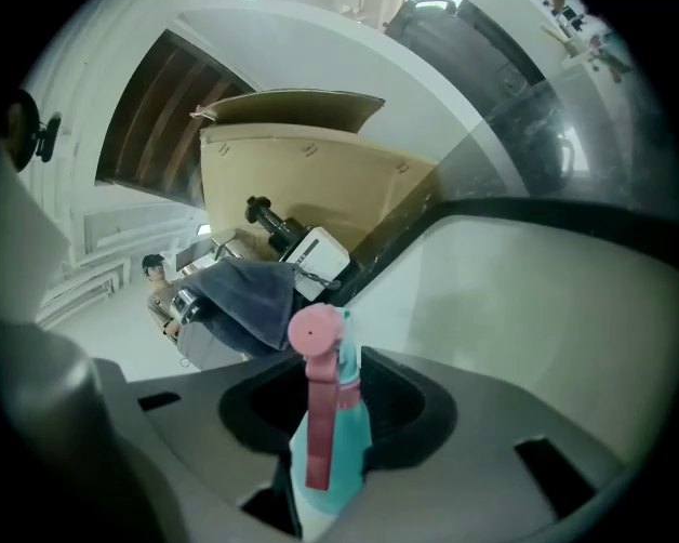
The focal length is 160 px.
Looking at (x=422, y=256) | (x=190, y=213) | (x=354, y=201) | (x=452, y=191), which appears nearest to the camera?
(x=452, y=191)

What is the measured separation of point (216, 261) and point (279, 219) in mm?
123

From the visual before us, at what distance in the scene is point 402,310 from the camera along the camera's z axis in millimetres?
155

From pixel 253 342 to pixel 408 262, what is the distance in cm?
17.3

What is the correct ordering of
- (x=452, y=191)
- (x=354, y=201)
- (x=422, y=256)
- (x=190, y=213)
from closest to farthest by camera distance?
1. (x=452, y=191)
2. (x=422, y=256)
3. (x=354, y=201)
4. (x=190, y=213)

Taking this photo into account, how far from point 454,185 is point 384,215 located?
126mm

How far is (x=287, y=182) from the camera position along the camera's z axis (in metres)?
0.202

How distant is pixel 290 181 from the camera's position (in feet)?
0.664

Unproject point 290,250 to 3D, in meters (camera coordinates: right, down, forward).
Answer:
(-0.053, -0.023, 0.169)

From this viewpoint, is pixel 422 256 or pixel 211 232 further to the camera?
pixel 211 232

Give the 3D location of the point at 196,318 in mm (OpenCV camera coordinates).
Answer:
(-138, 46, 125)

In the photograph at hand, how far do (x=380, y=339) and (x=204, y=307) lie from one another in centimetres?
18.0

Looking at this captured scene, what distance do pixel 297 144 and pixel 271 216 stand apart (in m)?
0.105

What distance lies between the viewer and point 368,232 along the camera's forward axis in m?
0.249

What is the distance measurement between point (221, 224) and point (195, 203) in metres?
1.788

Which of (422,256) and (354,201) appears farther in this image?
(354,201)

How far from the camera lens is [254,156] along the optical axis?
17.9 cm

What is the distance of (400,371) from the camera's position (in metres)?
0.065

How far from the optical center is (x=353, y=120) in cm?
24.0

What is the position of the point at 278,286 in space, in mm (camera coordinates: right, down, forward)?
(-62, 15, 161)

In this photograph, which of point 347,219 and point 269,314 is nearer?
point 269,314

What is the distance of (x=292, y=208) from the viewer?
0.222 m

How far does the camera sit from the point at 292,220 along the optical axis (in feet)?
0.594
